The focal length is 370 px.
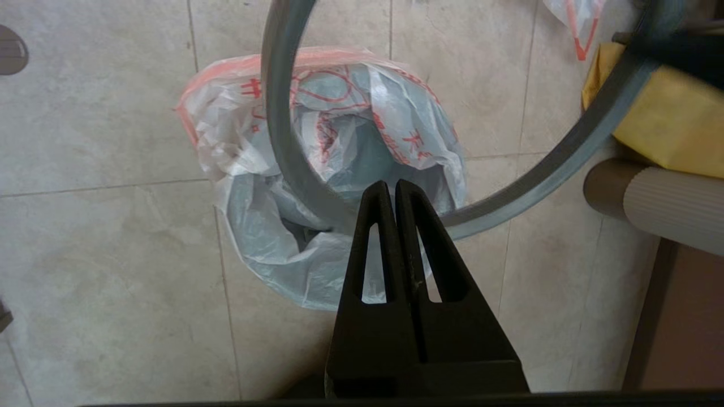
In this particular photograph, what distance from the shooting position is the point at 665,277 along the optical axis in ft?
3.42

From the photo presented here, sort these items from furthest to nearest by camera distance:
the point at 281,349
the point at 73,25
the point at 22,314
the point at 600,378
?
the point at 600,378 → the point at 281,349 → the point at 22,314 → the point at 73,25

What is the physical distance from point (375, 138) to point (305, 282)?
8.19 inches

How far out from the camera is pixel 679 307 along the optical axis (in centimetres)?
102.0

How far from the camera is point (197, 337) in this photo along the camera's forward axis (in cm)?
64.8

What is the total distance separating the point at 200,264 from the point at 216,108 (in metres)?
0.36

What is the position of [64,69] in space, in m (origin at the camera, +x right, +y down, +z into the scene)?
(-0.397, -0.186, 0.485)

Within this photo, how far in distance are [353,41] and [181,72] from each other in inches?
10.51

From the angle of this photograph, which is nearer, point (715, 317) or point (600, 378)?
point (715, 317)

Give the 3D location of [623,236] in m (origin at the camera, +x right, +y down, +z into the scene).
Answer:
(0.694, 0.074, 0.961)

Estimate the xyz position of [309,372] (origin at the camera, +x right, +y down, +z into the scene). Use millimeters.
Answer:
(-106, 333, 742)

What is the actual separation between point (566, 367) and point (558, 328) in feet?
0.53

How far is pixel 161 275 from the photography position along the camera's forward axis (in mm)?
597

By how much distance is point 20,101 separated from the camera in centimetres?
47.9

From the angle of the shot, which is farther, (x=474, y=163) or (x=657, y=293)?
(x=657, y=293)

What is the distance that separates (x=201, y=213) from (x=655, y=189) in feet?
2.70

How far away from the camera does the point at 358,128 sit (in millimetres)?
447

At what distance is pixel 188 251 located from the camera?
0.60m

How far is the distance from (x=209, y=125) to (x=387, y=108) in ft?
0.53

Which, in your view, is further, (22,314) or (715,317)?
(715,317)

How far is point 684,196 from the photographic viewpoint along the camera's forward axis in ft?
2.12

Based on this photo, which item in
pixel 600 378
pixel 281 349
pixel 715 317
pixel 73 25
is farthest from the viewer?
pixel 600 378

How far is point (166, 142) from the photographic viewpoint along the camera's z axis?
546 millimetres
